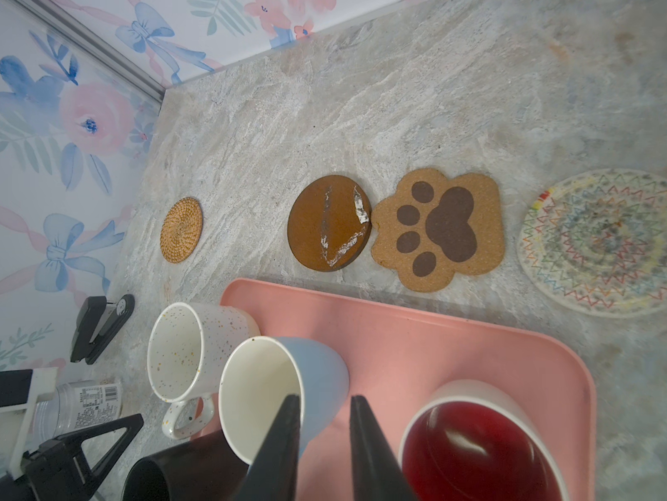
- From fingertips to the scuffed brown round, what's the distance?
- About 0.255 metres
